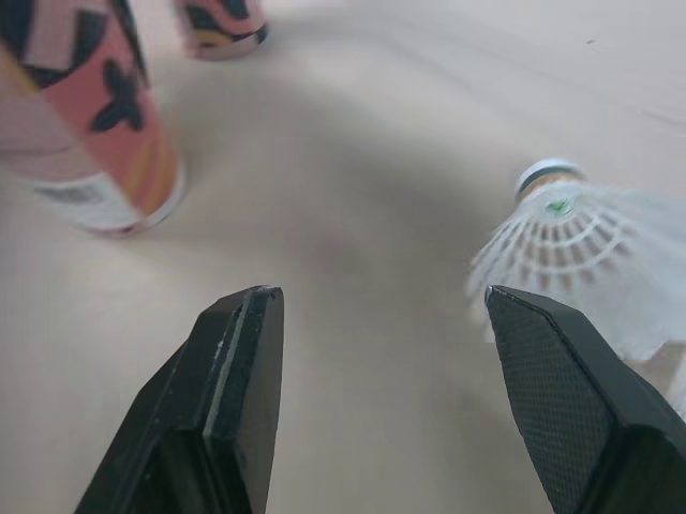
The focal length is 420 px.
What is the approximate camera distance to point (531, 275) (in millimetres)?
153

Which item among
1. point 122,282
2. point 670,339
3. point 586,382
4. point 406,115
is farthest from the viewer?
point 406,115

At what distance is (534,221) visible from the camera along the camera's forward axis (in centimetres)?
16.7

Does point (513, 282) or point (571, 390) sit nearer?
point (571, 390)

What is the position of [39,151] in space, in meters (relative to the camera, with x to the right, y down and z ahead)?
(-0.104, -0.037, 0.142)

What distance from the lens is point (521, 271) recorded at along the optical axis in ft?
0.51

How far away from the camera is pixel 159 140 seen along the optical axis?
18.0 centimetres

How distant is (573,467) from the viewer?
0.07 m

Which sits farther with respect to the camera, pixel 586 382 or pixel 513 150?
pixel 513 150

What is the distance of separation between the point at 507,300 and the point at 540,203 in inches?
3.76

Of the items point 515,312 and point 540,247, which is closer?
point 515,312

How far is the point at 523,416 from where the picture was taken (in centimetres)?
8.2

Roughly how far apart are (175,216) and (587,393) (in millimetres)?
181

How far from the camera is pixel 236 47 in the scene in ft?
0.96

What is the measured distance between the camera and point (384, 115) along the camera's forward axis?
0.22 meters

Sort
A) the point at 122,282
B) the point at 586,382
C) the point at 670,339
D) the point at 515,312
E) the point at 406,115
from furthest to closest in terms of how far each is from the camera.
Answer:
1. the point at 406,115
2. the point at 122,282
3. the point at 670,339
4. the point at 515,312
5. the point at 586,382

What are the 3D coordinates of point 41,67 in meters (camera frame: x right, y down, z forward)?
(-0.091, -0.058, 0.126)

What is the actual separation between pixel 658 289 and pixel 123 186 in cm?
20.4

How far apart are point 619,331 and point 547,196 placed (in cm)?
6.0

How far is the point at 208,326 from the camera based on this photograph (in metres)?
0.07

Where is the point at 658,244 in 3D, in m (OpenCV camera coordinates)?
(0.116, -0.005, 0.153)

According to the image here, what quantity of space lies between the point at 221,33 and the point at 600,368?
1.001ft

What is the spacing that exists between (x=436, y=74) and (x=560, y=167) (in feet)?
0.34
